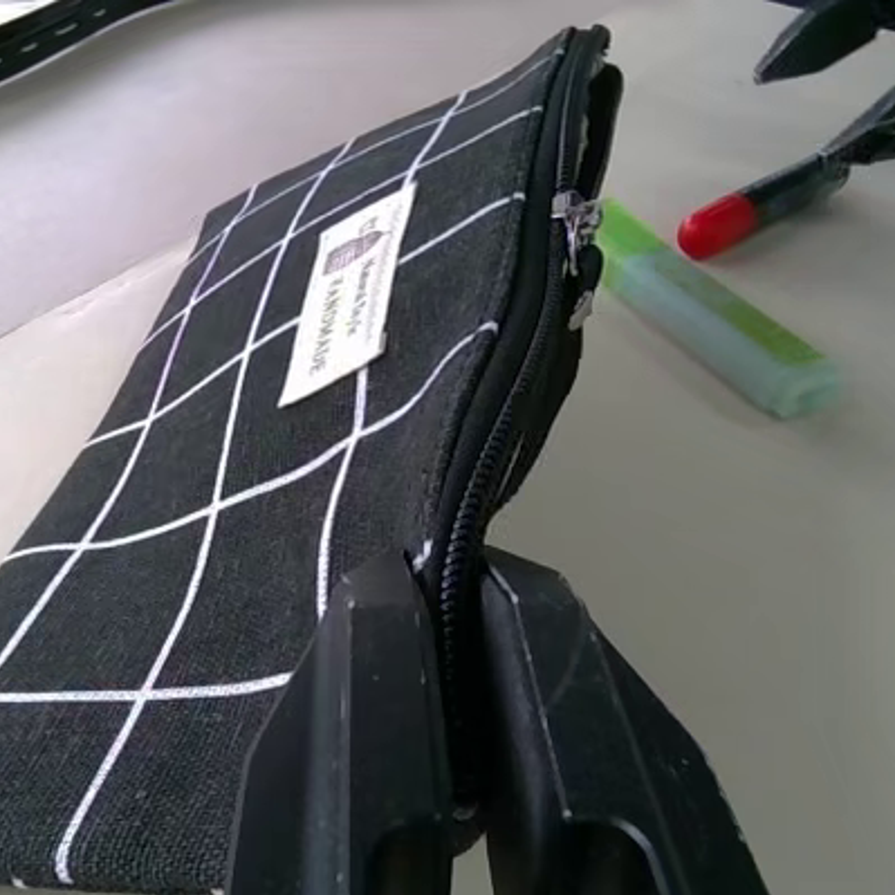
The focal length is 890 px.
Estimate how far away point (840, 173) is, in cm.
33.6
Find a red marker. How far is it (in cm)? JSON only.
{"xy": [723, 223], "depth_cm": 31.9}
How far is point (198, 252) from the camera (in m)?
0.260
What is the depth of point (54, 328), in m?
0.246
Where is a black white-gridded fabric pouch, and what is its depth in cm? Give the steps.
Pixel: (66, 750)
Edges: (55, 886), (603, 54)
Span in pixels = sqrt((603 - 55)^2 + (886 - 54)^2) = 996 px
Actual span: about 16.0 cm
Depth = focal length * actual span / span in pixels = 890 * 16.0 / 996 = 14.3 cm
